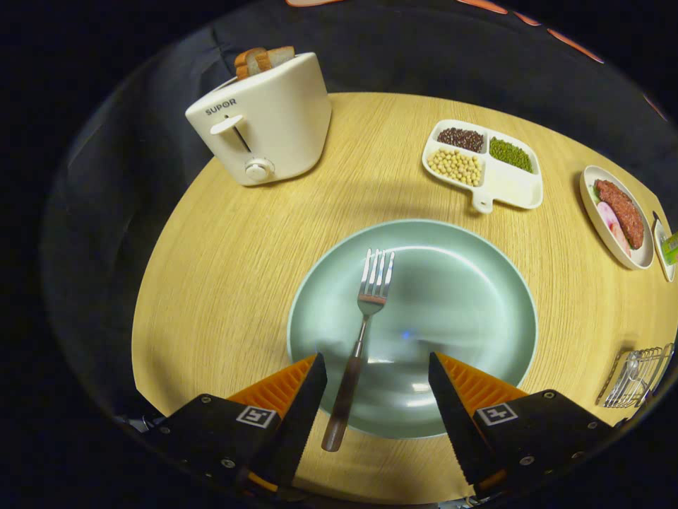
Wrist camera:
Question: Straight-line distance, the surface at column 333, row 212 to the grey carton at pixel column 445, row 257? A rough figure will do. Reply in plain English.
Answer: The camera can't see the grey carton from here.

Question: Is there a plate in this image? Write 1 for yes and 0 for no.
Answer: 1

